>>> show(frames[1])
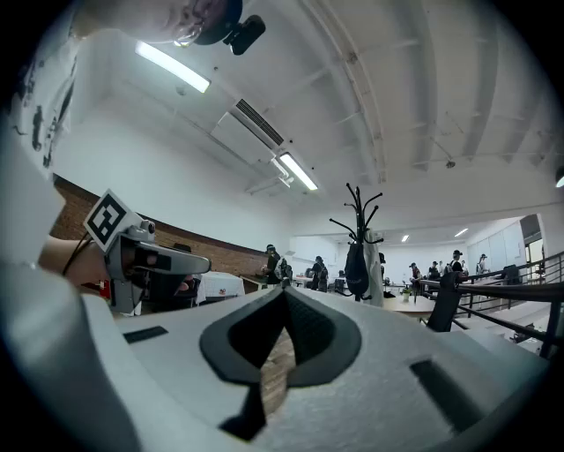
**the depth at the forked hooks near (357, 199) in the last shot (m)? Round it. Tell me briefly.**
It's roughly 0.9 m from the lens.

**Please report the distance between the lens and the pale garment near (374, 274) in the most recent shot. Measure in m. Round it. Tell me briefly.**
It's 0.7 m away.

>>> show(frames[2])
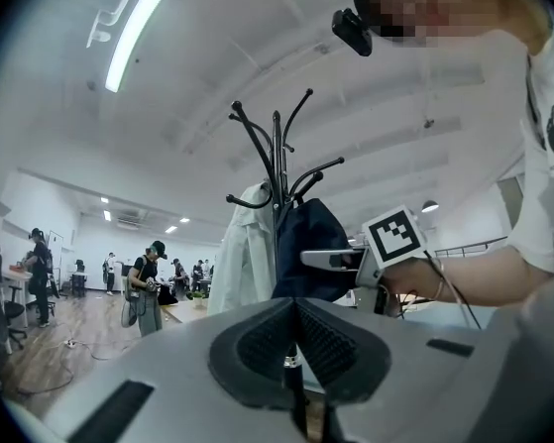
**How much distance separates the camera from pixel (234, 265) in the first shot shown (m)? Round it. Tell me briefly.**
3.0 m, roughly.

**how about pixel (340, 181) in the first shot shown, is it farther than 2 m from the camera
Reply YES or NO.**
YES

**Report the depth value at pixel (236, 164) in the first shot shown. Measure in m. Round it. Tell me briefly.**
Pixel (236, 164) in the first shot shown sits about 3.0 m away.

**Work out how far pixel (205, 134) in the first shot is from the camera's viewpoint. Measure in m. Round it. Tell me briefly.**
Approximately 2.1 m.

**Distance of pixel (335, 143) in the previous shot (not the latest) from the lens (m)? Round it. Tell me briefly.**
Pixel (335, 143) in the previous shot (not the latest) sits about 2.3 m away.

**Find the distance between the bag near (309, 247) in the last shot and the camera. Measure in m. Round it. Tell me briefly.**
Somewhere near 0.3 m.

